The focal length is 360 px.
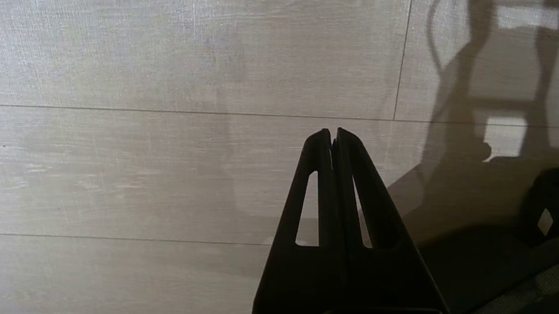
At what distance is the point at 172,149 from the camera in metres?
0.47

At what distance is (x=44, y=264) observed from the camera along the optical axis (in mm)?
574

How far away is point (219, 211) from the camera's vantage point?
50.7 cm

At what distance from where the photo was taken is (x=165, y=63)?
0.43 metres

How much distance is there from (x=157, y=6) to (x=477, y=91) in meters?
0.38

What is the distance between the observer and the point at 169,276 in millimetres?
566

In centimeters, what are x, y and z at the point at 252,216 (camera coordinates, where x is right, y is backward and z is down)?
(-3.6, -50.6, 8.2)

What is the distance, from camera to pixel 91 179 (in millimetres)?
502

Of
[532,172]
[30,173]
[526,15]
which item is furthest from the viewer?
[30,173]

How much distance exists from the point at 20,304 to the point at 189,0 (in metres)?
0.57

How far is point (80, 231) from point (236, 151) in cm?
27.4

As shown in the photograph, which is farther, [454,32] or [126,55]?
[126,55]

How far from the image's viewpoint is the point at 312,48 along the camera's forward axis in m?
0.41

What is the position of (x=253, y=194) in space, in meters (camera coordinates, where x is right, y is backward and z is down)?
(-0.034, -0.491, 0.050)

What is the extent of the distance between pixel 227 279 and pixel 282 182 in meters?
0.20

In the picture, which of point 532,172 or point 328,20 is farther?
point 532,172

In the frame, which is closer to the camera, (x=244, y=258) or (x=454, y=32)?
(x=454, y=32)

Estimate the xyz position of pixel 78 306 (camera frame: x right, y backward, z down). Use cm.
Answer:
(-32.9, -60.9, 24.5)

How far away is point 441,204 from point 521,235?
0.371ft

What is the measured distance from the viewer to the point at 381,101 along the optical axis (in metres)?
0.43

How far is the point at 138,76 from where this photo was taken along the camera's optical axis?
1.427ft

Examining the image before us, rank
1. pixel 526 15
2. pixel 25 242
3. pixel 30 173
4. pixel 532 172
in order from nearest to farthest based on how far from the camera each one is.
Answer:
pixel 526 15 → pixel 532 172 → pixel 30 173 → pixel 25 242

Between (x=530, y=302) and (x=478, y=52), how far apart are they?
26.6 cm
